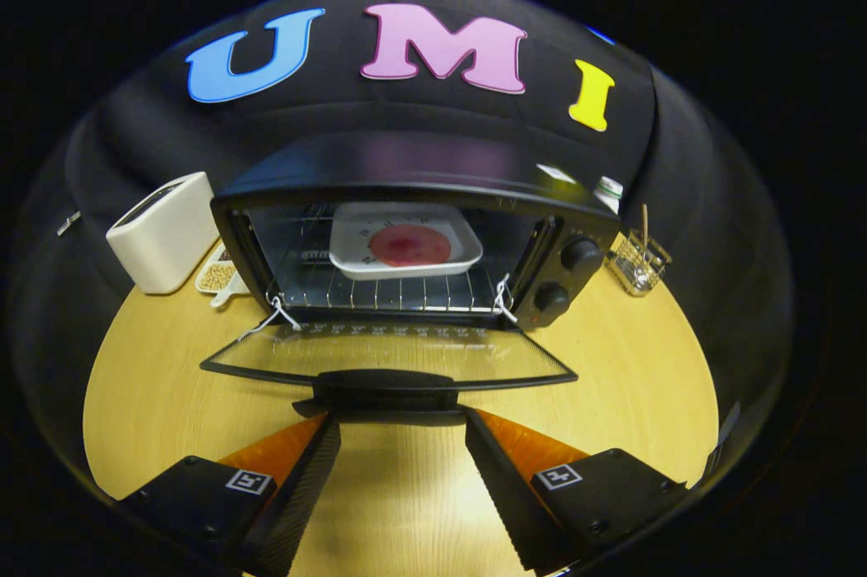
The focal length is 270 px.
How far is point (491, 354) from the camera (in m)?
0.282
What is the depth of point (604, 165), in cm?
53.9
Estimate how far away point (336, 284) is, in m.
0.281
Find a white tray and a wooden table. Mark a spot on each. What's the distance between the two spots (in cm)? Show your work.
White tray: pixel (364, 248), depth ≈ 27.4 cm
Wooden table: pixel (612, 371), depth ≈ 26.0 cm
Gap across the image ≈ 34.9 cm
Depth gap = 27.4 − 26.0 = 1.4 cm
Total distance = √(gap across the image² + depth gap²) = √(34.9² + 1.4²) = 34.9 cm
